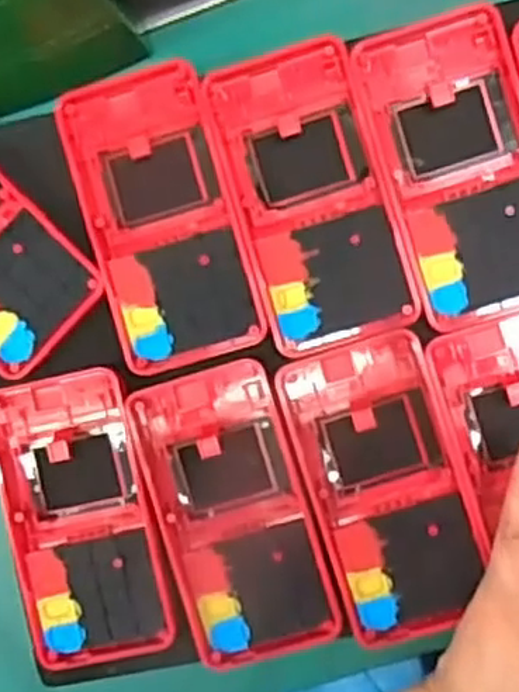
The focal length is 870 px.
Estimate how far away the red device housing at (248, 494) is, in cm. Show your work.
Opposite edges: (189, 375), (277, 657)
Real size: about 12.5 cm
Size in pixels = sqrt((277 - 189)^2 + (657 - 375)^2) = 295 px
Depth = focal length * real size / size in pixels = 870 * 12.5 / 295 = 36.9 cm
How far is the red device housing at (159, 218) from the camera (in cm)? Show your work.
Opposite edges: (120, 76), (202, 362)
Real size: about 12.6 cm
Size in pixels = sqrt((202 - 120)^2 + (362 - 76)^2) = 298 px
Depth = focal length * real size / size in pixels = 870 * 12.6 / 298 = 36.8 cm
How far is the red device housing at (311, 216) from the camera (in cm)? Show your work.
Opposite edges: (270, 54), (353, 338)
Real size: about 12.3 cm
Size in pixels = sqrt((353 - 270)^2 + (338 - 54)^2) = 296 px
Depth = focal length * real size / size in pixels = 870 * 12.3 / 296 = 36.2 cm
